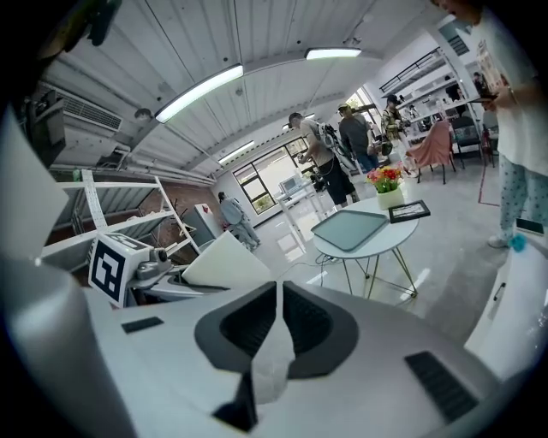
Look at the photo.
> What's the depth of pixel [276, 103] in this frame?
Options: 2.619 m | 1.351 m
2.619 m
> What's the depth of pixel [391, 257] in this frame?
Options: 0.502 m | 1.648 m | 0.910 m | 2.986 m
0.910 m
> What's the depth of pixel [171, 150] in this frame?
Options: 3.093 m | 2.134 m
2.134 m
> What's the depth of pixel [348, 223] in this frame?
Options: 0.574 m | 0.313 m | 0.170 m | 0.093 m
0.574 m
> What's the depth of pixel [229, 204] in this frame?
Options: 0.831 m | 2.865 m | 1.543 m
2.865 m
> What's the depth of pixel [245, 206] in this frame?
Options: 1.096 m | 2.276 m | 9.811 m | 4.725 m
4.725 m
